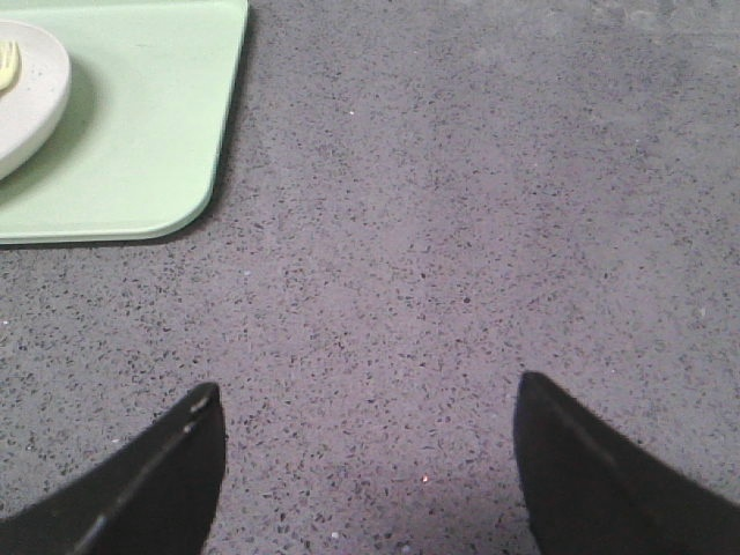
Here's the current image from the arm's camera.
1. Across and up/down, how far is the plate at pixel x=31, y=106 from where the TCP is pointing? Reply in plain English.
Correction is 23.2 centimetres to the left and 3.4 centimetres up.
2. Horizontally speaking, is the green tray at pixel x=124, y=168 right of the tool tip? (yes/no)
No
